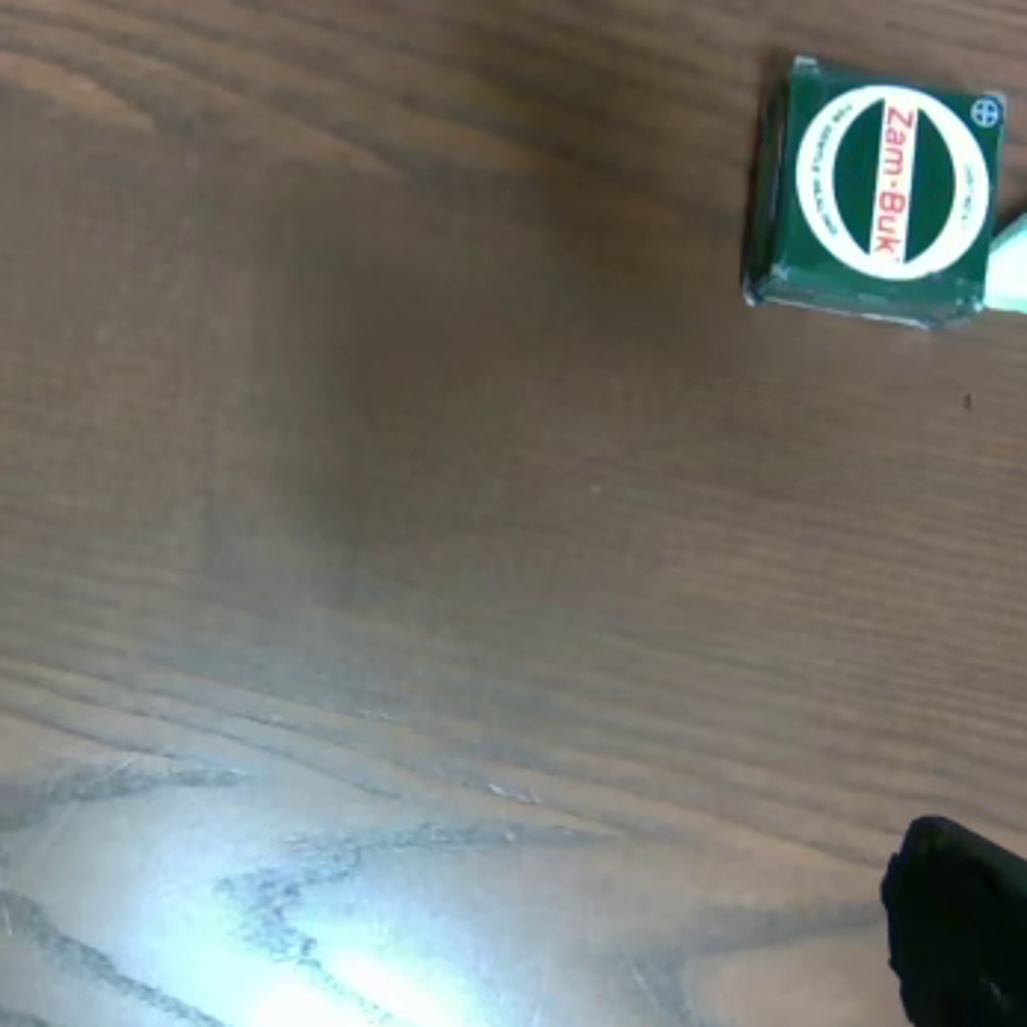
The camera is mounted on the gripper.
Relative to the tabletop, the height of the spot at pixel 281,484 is 0.00 metres.
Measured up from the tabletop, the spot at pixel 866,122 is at 0.03 metres.
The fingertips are 0.18 metres off the tabletop.
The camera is 0.28 metres above the tabletop.
